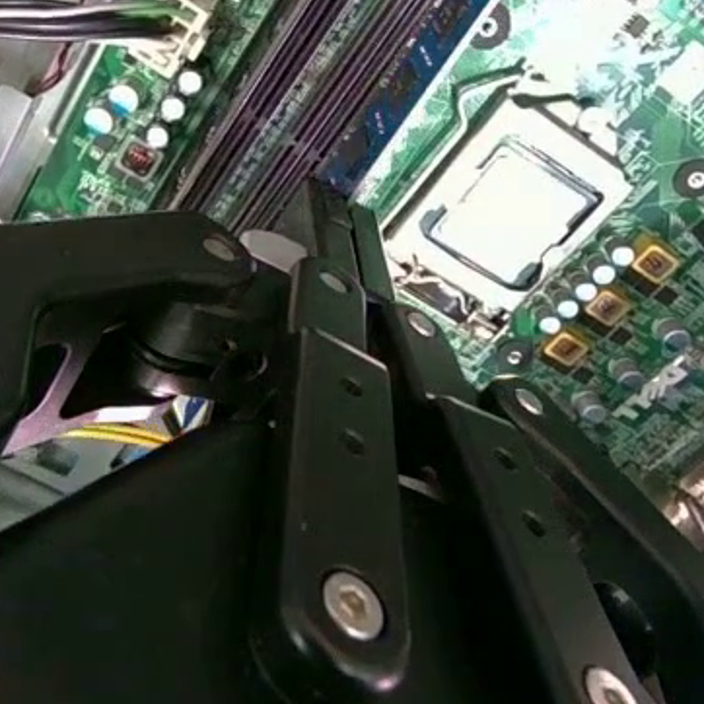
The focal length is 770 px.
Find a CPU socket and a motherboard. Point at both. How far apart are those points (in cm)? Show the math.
CPU socket: pixel (524, 189), depth ≈ 21.3 cm
Motherboard: pixel (592, 59), depth ≈ 19.8 cm
Offset across the image ≈ 3.5 cm
Depth offset = 21.3 - 19.8 = 1.5 cm
Straight-line distance = √(offset across the image² + depth offset²) = √(3.5² + 1.5²) = 3.8 cm
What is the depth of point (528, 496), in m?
0.088
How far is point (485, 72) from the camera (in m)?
0.202
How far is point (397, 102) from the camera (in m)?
0.176
